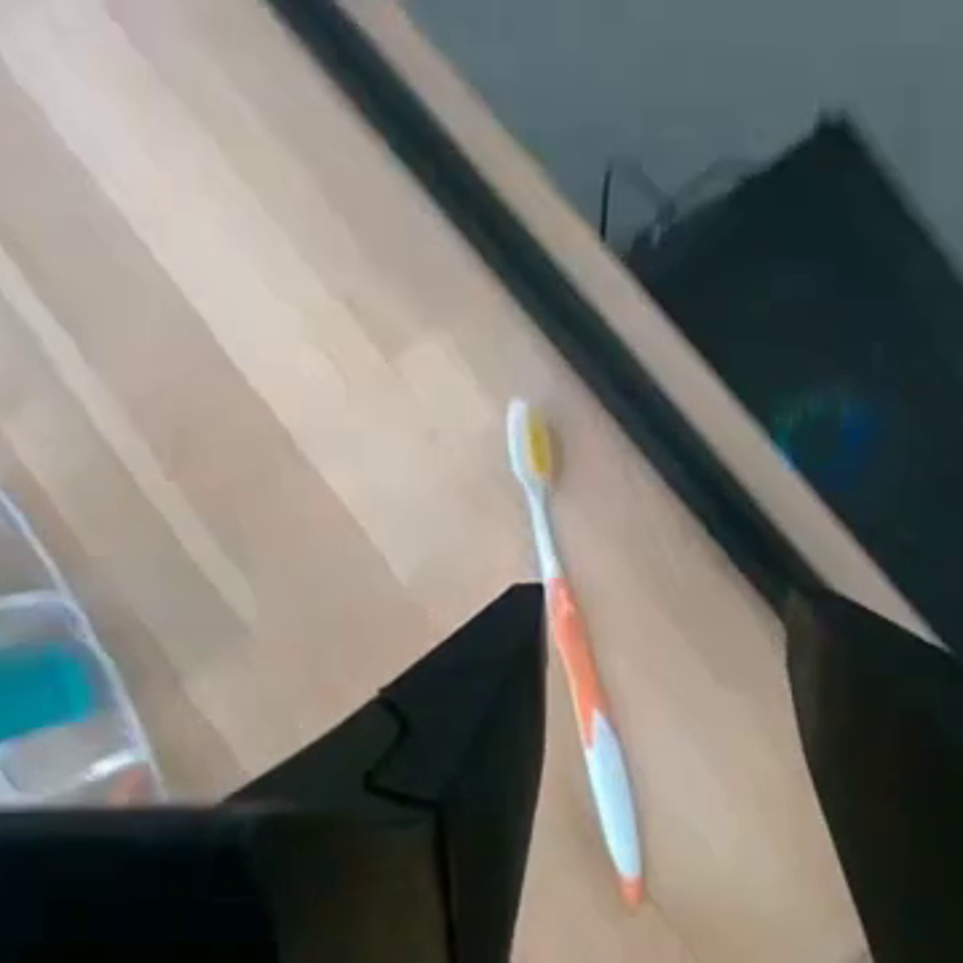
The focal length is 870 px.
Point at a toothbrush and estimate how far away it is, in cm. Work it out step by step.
Location: (525, 429)
Edge pixels: (519, 398), (633, 905)
Span in the image = √((633 - 519)² + (905 - 398)²) = 520 px
Actual span ≈ 19.0 cm
Distance = focal length × actual span / span in the image = 870 × 19.0 / 520 = 31.8 cm
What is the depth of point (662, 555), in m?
0.319
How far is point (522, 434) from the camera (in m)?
0.325
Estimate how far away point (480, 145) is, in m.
0.326
